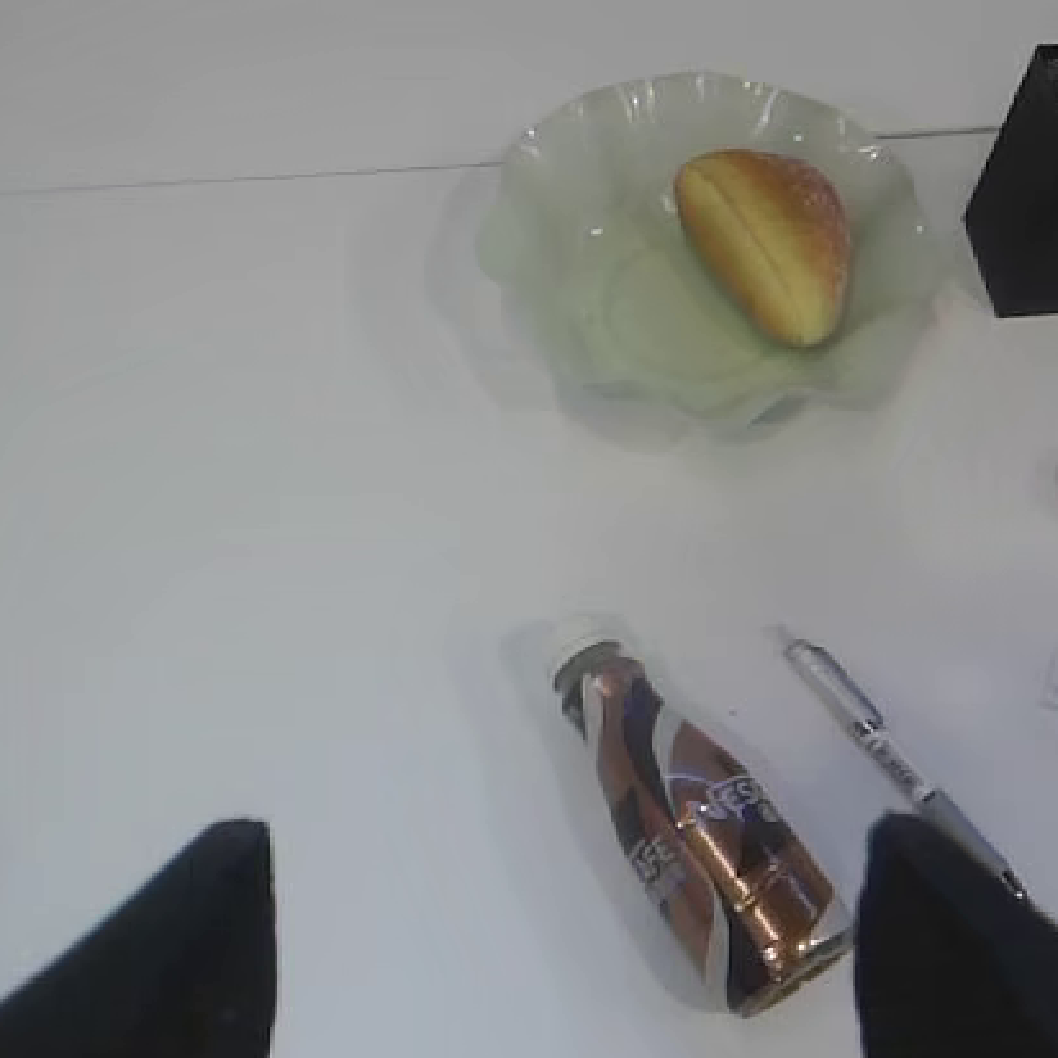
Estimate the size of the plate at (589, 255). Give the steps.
True size ≈ 21.1 cm
Edges: (500, 192), (930, 302)
Size in the image = sqrt((930 - 500)^2 + (302 - 192)^2) = 444 px
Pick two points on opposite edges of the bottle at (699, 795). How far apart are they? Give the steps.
True size ≈ 5.3 cm
Edges: (622, 844), (742, 769)
Size in the image = sqrt((742 - 622)^2 + (844 - 769)^2) = 142 px
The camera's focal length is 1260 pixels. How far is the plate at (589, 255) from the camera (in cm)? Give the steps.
Distance = focal length * true size / size in the image = 1260 * 21.1 / 444 = 59.9 cm
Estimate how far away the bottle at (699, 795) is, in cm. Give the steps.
Distance = focal length * true size / size in the image = 1260 * 5.3 / 142 = 47.0 cm
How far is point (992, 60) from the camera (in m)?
0.737
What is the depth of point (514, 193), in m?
0.618
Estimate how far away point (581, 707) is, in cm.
49.9
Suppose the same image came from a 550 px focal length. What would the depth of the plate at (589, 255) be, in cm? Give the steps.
Distance = focal length * true size / size in the image = 550 * 21.1 / 444 = 26.1 cm
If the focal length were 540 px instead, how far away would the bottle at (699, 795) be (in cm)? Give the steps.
Distance = focal length * true size / size in the image = 540 * 5.3 / 142 = 20.2 cm
